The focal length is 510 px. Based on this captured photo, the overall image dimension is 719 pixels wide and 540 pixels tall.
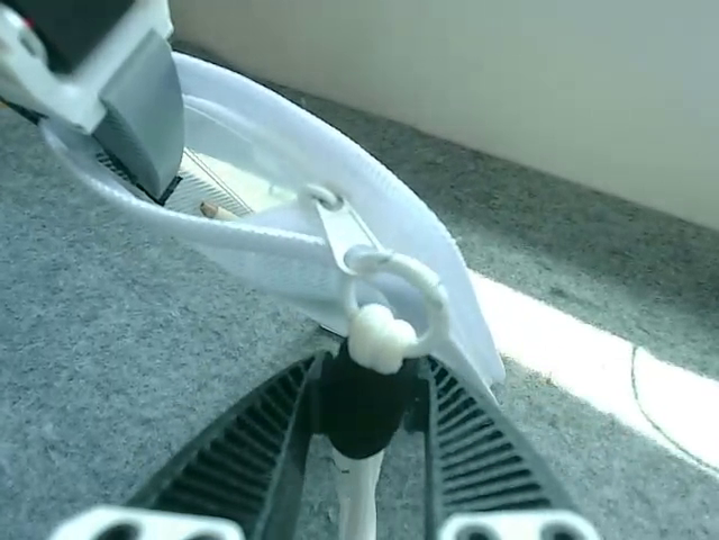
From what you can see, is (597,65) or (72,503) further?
(597,65)

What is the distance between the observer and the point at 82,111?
11.9cm

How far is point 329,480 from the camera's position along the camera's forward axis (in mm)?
256

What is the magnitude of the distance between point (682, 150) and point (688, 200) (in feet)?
0.141

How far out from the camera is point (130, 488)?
25.4 centimetres

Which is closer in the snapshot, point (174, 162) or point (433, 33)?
point (174, 162)

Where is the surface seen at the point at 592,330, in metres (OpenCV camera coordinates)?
(0.141, 0.038, 0.325)

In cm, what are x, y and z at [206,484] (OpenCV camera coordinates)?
(-2.7, 3.5, 8.4)

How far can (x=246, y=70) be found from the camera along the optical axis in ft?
2.055

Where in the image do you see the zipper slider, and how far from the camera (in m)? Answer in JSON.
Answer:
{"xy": [334, 224], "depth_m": 0.123}

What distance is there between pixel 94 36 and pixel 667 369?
0.324 meters

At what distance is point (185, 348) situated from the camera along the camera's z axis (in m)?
0.317

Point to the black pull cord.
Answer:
(361, 411)

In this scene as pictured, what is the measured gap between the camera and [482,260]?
373mm

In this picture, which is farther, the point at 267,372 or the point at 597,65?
the point at 597,65

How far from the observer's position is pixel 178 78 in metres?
0.139

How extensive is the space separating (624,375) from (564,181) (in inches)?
7.89

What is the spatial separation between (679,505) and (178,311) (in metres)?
0.307

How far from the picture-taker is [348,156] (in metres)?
0.124
